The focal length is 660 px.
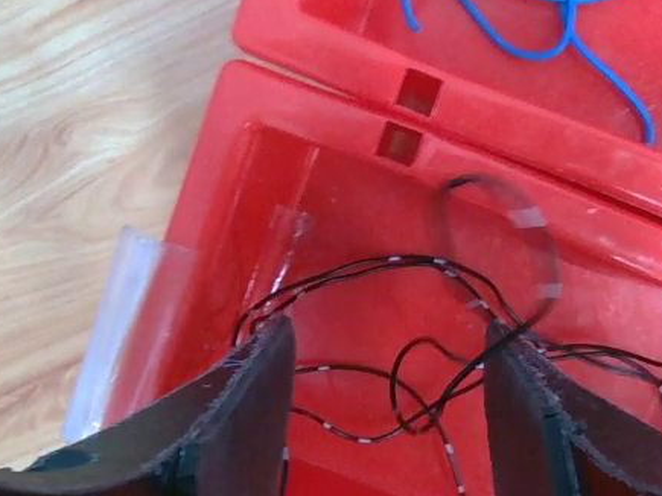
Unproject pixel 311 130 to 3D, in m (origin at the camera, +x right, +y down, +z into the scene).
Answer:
(-0.003, -0.021, 0.119)

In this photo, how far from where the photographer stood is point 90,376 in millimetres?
133

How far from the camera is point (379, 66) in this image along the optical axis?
115 mm

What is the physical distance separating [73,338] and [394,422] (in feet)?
0.35

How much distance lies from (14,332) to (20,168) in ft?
0.17

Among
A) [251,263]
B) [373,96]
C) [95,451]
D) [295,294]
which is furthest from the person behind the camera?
[295,294]

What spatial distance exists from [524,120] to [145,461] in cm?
8.1

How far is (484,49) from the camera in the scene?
184mm

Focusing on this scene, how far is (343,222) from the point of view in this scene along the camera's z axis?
198 mm

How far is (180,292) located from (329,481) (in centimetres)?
10.7

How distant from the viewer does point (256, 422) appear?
0.11 m

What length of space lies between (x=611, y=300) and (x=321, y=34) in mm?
127

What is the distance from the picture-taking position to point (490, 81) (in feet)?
0.61

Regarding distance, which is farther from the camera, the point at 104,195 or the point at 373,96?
the point at 104,195

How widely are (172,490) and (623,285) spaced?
161 millimetres

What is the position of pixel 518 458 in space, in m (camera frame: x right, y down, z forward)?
(0.031, 0.034, 0.104)

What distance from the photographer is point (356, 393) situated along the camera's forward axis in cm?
20.6

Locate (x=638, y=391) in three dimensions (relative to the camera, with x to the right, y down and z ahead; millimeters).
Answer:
(95, 45, 195)

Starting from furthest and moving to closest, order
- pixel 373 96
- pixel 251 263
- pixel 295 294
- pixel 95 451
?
1. pixel 295 294
2. pixel 251 263
3. pixel 373 96
4. pixel 95 451

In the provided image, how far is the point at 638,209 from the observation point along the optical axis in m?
0.12

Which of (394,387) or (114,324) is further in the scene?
(394,387)

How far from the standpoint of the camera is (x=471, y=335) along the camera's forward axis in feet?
0.65

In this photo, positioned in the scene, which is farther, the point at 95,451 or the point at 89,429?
the point at 89,429
